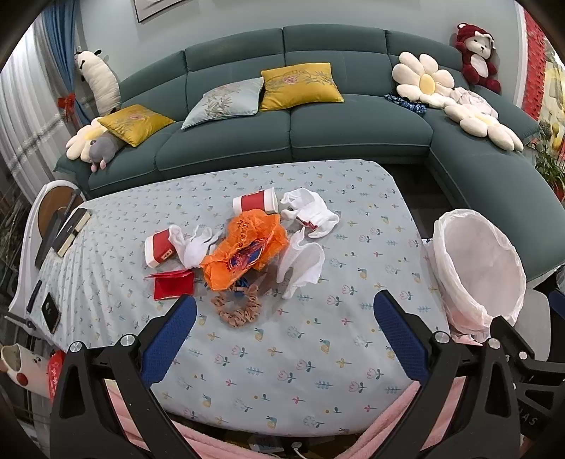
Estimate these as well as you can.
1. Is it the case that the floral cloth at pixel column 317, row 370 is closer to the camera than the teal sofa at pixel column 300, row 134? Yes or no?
Yes.
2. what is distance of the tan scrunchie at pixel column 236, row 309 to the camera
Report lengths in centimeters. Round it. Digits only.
32
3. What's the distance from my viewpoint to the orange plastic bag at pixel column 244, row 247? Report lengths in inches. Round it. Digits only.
13
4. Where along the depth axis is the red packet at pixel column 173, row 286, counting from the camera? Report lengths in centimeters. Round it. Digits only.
35
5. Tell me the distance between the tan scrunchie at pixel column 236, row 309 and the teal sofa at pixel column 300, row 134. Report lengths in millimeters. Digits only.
774
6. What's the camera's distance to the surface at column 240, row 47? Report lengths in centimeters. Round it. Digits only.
105
